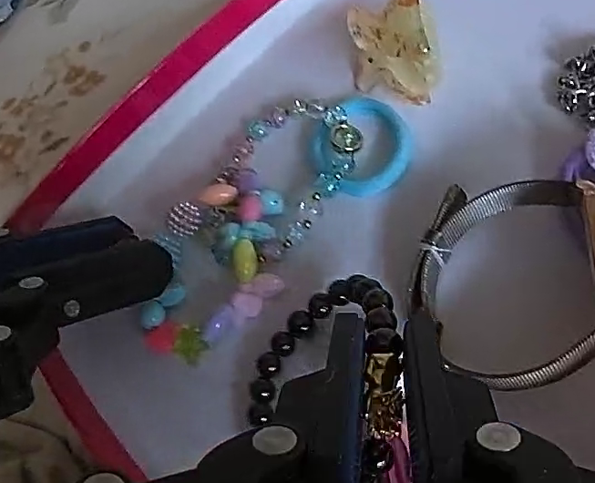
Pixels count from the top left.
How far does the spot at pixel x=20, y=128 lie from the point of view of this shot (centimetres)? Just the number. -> 34.5
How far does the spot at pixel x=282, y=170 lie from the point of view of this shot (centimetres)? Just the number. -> 20.1
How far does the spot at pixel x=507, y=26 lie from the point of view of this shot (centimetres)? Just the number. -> 20.3
